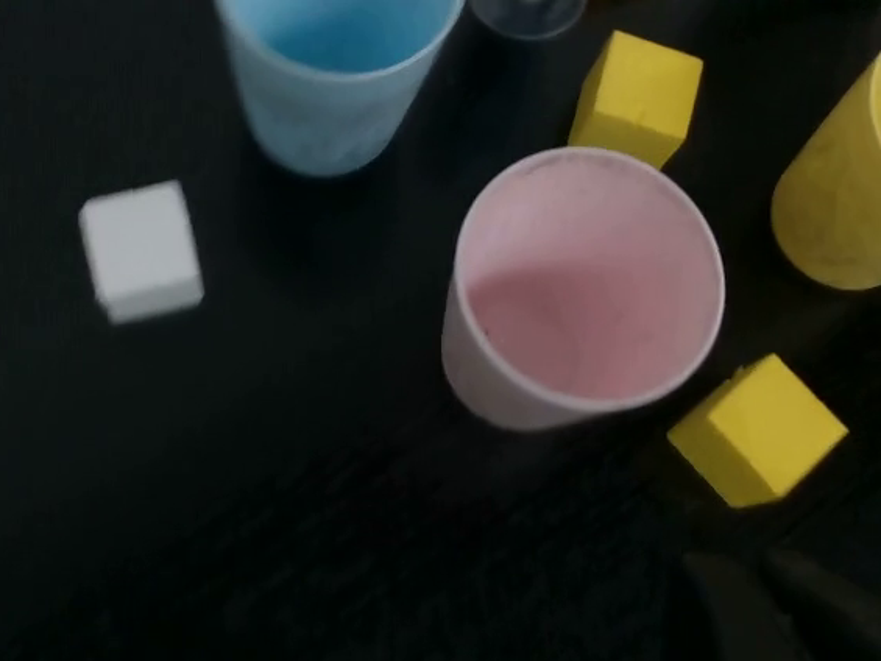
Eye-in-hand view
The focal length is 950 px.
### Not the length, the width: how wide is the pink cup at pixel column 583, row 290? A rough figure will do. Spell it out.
eight centimetres

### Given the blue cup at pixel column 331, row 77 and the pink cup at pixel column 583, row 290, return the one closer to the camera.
the blue cup

